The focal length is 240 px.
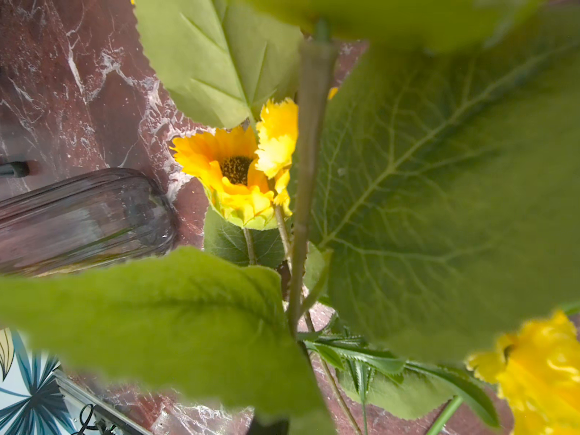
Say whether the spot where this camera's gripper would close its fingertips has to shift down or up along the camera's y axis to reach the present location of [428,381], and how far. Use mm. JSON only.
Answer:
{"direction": "down", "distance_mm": 49}

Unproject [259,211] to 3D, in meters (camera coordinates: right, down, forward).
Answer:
(-0.017, -0.003, 0.134)

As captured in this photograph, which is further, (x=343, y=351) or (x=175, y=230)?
(x=175, y=230)

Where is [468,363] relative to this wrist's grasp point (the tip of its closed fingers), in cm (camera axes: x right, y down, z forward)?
(7.9, 1.1, 1.3)

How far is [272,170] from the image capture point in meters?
0.118

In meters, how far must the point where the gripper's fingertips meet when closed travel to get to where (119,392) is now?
0.575

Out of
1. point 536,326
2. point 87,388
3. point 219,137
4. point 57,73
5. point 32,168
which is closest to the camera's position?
point 536,326

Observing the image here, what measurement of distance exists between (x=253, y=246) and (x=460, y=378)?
0.136 m

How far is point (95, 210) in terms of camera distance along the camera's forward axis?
0.190m

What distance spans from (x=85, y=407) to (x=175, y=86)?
82.0 centimetres

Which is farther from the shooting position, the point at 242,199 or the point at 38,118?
the point at 38,118

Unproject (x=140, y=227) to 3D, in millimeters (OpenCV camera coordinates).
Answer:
(-133, 8, 217)

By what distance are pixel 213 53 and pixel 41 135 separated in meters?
0.379

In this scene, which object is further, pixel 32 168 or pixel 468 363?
pixel 32 168

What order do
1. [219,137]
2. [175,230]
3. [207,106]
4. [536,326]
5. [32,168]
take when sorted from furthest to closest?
[32,168] > [175,230] > [219,137] > [207,106] > [536,326]

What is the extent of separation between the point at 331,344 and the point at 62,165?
400 millimetres

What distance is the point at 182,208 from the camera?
0.796 feet

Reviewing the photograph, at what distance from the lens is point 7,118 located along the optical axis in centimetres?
35.8

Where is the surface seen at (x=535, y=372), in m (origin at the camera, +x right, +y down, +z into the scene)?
(0.085, 0.050, 0.086)

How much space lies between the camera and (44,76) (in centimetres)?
28.6

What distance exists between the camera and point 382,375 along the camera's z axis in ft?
0.551

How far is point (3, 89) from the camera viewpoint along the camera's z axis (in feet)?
1.112

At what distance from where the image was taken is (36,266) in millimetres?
168

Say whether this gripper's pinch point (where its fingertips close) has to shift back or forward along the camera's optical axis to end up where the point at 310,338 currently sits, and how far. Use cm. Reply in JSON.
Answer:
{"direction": "forward", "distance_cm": 6.7}

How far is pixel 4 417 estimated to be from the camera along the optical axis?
1.916 ft
